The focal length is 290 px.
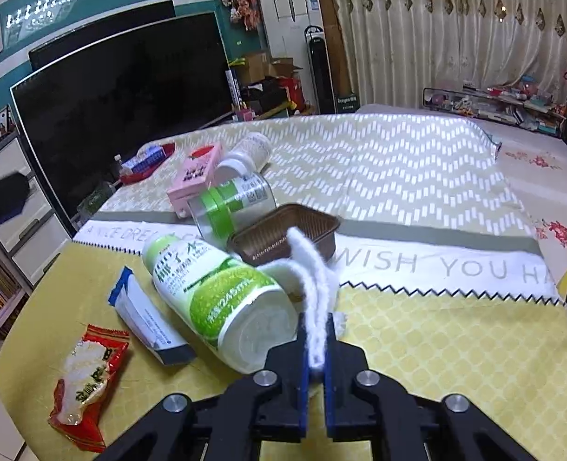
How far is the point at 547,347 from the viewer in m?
0.109

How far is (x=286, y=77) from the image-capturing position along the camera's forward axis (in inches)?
82.30

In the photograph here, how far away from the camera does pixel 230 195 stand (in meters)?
0.230

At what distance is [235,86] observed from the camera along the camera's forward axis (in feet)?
5.960

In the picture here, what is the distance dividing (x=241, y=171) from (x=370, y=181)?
13.6 centimetres

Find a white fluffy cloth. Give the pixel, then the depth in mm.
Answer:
(312,283), 122 mm

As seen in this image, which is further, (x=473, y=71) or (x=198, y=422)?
(x=473, y=71)

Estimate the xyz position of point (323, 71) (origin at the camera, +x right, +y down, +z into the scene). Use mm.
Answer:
(296, -1315, 2078)

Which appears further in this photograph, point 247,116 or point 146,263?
point 247,116

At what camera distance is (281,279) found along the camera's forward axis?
0.150 metres

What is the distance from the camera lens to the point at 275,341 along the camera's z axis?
0.142 metres

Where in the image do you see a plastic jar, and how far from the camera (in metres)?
[227,203], 0.227 metres

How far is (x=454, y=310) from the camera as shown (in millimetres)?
154

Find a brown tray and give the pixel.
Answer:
(279, 235)

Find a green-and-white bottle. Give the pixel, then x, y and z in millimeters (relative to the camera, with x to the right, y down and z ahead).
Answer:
(219, 301), at (-31, 33, 132)

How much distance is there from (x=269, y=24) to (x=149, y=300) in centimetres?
255.5

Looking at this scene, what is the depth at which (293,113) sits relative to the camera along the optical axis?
7.135 ft

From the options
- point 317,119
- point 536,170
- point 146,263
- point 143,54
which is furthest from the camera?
point 143,54

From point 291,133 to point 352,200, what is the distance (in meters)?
0.195

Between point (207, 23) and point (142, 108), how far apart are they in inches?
29.71

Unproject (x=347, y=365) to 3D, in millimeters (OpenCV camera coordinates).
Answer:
(20, 43, 82)
